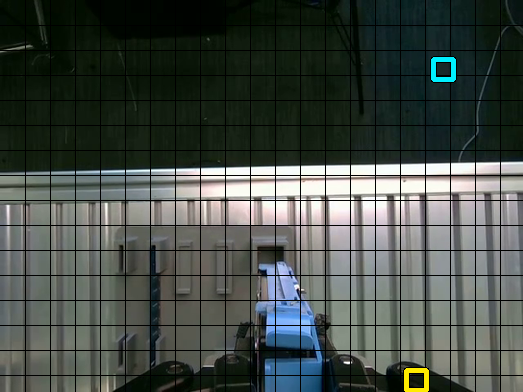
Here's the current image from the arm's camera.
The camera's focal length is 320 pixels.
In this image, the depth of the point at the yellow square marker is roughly 4 inches.
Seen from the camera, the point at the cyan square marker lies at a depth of 49 inches.
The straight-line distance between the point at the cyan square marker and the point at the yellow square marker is 57 inches.
